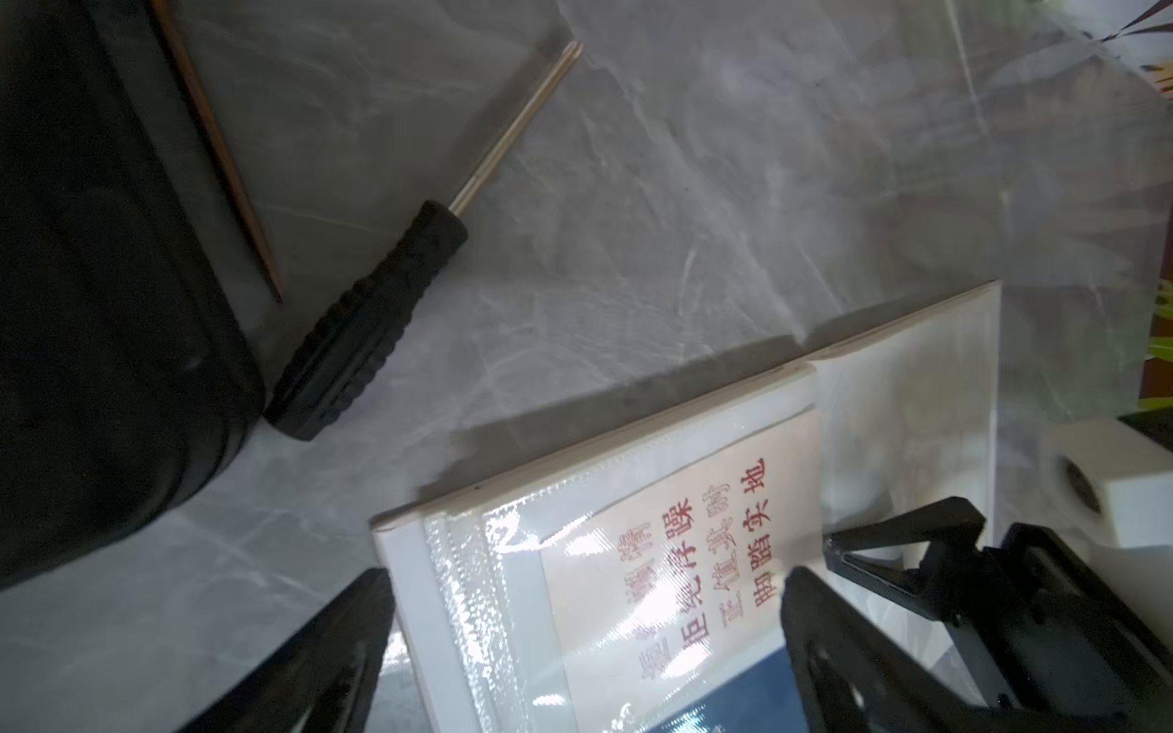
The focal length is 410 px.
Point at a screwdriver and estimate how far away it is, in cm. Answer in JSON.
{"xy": [336, 362], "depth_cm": 11.1}
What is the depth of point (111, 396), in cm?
6.1
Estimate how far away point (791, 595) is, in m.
0.091
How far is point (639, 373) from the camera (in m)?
0.171
